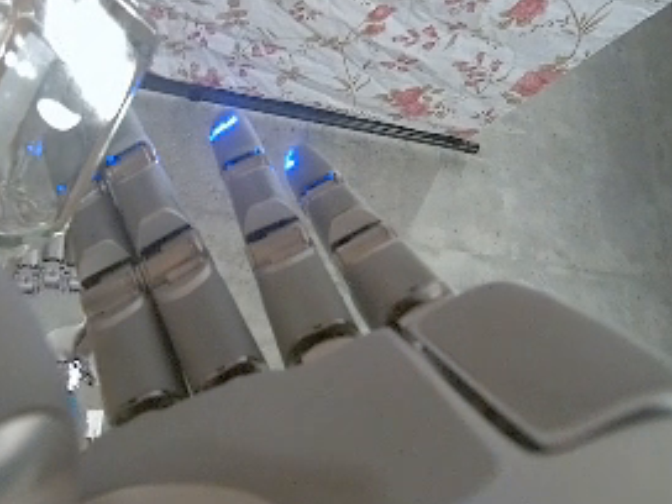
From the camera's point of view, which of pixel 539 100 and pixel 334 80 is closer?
pixel 334 80

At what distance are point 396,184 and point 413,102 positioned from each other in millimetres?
181

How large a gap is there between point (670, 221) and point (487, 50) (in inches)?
31.76

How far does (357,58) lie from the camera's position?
88.2 cm

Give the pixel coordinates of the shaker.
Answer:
(33, 53)

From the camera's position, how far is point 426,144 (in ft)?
3.992

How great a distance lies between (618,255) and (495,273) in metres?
0.323

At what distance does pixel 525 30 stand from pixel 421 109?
0.815ft

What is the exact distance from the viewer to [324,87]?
969 mm

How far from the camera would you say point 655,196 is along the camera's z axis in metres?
1.459

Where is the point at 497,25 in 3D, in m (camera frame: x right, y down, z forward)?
(0.215, -0.290, 0.827)

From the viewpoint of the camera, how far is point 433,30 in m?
0.830

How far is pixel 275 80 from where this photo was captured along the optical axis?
937 millimetres

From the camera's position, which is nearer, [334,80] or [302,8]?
[302,8]

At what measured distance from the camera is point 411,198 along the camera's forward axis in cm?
117.4

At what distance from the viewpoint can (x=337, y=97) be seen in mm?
1004

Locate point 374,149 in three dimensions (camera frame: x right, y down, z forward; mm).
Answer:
(68, -193, 1167)
